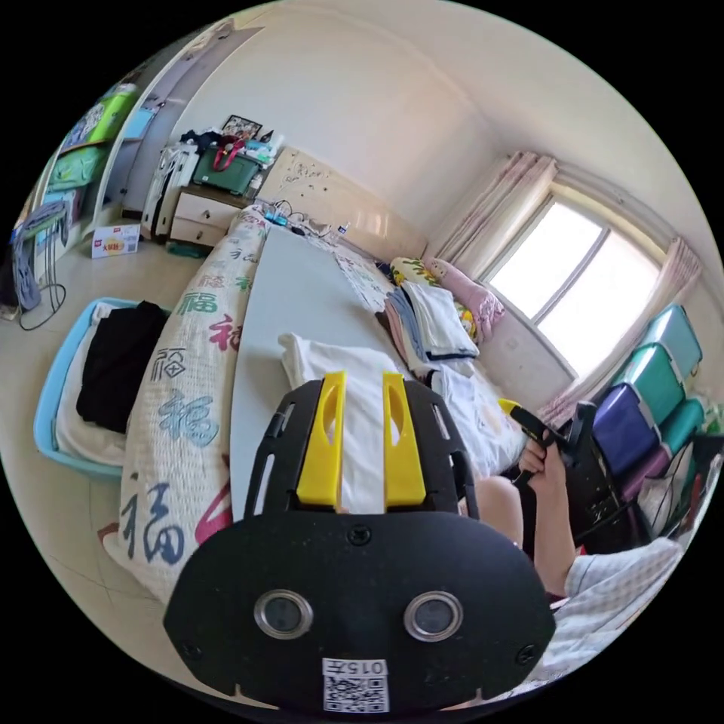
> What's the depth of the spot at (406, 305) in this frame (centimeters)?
73.8 centimeters
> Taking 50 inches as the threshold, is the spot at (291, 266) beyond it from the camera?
no
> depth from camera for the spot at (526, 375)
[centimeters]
134.3 centimeters
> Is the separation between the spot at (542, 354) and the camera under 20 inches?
no
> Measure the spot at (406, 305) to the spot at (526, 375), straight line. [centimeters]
127.1 centimeters
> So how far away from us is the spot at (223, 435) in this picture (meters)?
0.213 meters
